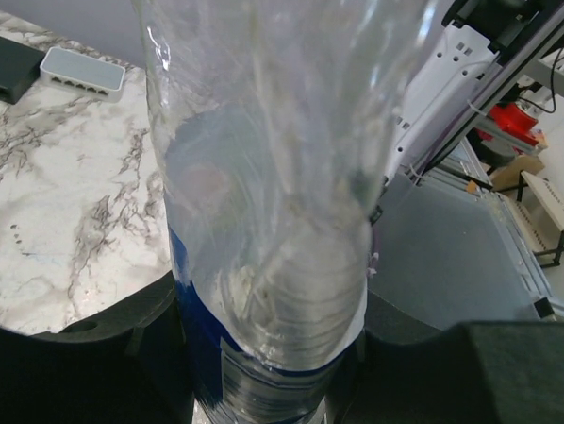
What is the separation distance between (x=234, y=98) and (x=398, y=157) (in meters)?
0.372

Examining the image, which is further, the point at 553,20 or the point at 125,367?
the point at 553,20

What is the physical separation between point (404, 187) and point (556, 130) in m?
2.103

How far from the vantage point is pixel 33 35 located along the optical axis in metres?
0.564

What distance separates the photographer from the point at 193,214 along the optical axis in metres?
0.079

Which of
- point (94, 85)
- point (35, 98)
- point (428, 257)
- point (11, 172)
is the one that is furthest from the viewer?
point (428, 257)

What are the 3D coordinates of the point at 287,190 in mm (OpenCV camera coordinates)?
(1, -4, 72)

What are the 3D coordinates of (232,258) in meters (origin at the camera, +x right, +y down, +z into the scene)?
(-0.010, 0.009, 0.075)

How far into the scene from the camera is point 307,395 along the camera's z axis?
8.4cm

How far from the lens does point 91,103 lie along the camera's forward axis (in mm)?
525

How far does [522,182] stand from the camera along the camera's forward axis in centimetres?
225.5

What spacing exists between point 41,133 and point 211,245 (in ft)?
1.586

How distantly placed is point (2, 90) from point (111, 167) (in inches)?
6.25

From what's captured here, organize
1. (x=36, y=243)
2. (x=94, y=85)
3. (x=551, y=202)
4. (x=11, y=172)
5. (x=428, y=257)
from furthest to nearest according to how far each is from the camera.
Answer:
(x=551, y=202) > (x=428, y=257) > (x=94, y=85) > (x=11, y=172) > (x=36, y=243)

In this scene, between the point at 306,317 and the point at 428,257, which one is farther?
the point at 428,257

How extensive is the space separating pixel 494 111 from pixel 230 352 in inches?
54.71

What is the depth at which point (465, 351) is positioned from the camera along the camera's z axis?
35mm

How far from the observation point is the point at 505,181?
2306 mm

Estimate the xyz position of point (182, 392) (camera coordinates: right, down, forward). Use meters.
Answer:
(-0.027, 0.050, 0.101)

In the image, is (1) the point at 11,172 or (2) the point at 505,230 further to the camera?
(2) the point at 505,230

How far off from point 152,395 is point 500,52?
18.54 inches

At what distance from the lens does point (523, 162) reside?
221.4 centimetres

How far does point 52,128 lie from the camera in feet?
1.526
